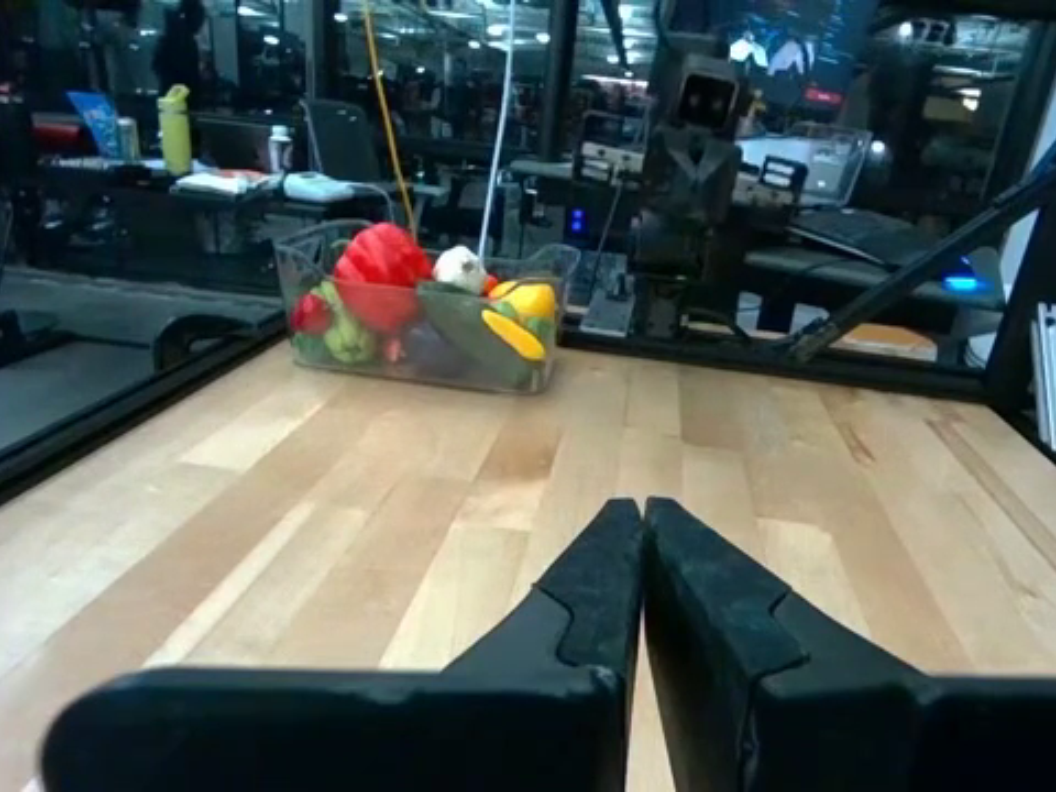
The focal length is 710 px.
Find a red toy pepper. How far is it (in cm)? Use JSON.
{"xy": [383, 260], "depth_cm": 60.9}
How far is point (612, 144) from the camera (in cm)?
57.8
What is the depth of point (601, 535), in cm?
8.9
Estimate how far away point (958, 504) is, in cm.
51.5
